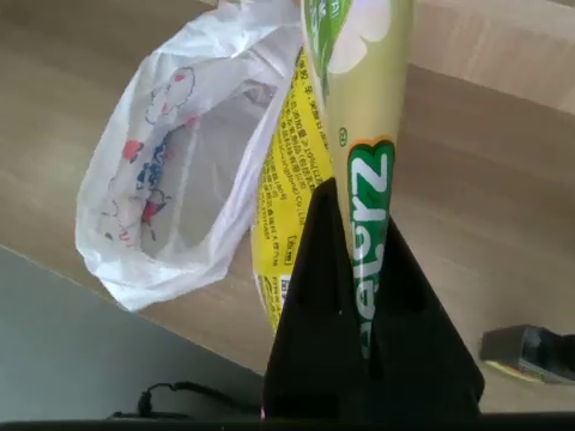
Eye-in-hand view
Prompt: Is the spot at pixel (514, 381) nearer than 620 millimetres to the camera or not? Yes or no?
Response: Yes

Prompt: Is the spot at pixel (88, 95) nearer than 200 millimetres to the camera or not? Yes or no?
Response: No

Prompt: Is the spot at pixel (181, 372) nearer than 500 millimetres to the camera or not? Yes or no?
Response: No

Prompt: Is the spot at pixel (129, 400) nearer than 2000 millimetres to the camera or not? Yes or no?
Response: Yes

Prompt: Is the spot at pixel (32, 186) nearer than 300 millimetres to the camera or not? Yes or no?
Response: No

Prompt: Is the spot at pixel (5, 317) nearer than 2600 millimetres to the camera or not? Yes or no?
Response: Yes

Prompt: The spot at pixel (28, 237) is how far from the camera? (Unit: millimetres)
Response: About 503 millimetres

